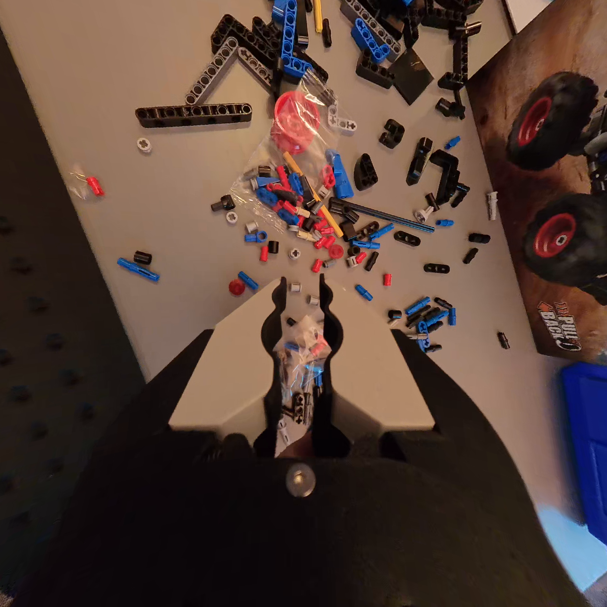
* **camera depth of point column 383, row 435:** 6.2 centimeters.
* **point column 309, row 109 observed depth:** 17.0 centimeters.
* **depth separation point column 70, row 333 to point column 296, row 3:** 2.7 centimeters.
